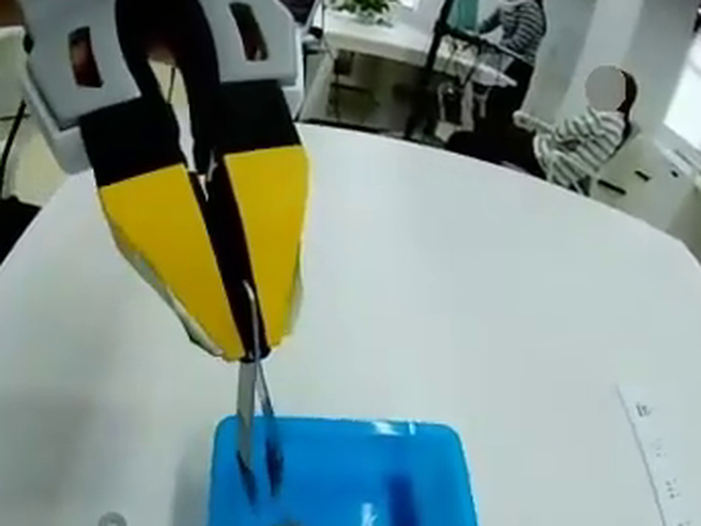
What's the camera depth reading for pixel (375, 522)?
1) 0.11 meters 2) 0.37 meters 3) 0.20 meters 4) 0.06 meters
3

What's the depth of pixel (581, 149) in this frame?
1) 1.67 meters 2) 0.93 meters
1

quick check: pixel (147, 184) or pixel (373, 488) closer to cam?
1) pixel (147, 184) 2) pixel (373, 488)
1

